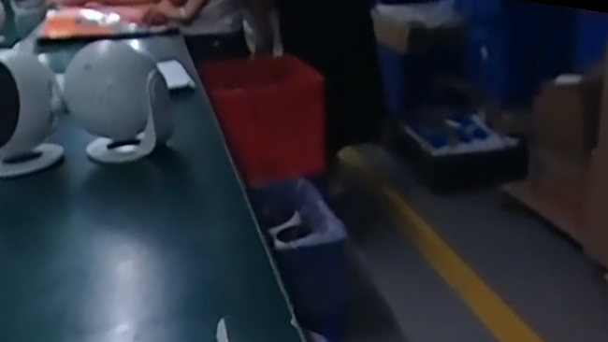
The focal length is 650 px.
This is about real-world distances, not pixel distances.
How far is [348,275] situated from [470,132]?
1.092 meters

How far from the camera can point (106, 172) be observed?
71.7 cm

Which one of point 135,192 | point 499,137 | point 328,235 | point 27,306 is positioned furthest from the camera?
point 499,137

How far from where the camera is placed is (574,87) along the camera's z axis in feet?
7.016

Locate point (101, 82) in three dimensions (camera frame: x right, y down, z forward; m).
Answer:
(-0.216, -0.094, 0.689)

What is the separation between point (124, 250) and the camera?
53.9 centimetres

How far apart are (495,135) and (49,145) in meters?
1.951

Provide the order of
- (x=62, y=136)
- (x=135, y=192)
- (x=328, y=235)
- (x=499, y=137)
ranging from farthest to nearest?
(x=499, y=137)
(x=328, y=235)
(x=62, y=136)
(x=135, y=192)

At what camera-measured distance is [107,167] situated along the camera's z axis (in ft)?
2.404

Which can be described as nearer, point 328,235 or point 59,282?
point 59,282

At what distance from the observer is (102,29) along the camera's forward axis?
171.4 centimetres

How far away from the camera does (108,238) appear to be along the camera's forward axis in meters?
0.571

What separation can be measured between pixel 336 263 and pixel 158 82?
866mm

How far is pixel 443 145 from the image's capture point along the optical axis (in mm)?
2320

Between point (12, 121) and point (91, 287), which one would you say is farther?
point (12, 121)

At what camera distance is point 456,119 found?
7.420ft

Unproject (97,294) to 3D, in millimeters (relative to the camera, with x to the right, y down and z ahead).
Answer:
(-155, 93, 484)

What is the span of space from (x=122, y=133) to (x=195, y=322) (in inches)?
13.29

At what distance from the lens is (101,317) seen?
0.447 meters

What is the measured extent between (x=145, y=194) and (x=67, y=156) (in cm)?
15.2

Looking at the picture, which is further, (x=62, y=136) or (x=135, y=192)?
(x=62, y=136)

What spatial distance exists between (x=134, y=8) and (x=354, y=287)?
0.976m

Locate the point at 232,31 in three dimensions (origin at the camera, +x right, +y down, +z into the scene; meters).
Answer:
(-0.229, -0.447, 2.063)
